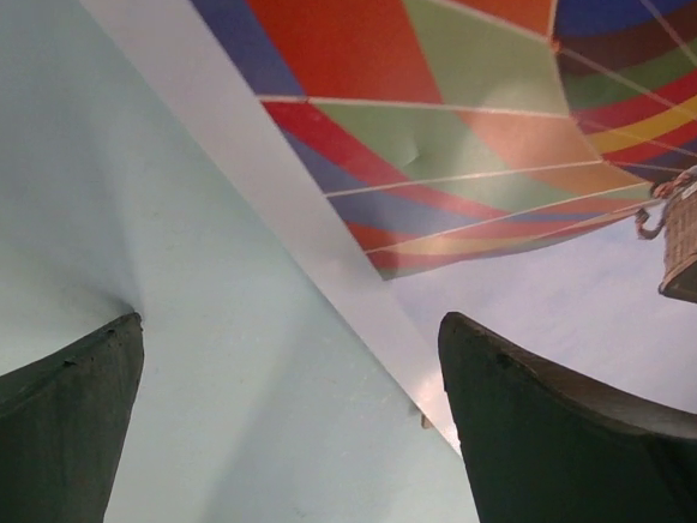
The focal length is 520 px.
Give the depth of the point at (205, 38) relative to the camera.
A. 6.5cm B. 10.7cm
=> B. 10.7cm
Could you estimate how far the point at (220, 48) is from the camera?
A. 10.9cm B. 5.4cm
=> A. 10.9cm
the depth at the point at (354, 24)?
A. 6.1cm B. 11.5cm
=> B. 11.5cm
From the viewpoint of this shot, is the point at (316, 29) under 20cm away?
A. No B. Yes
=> B. Yes
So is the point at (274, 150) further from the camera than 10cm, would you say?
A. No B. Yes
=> B. Yes
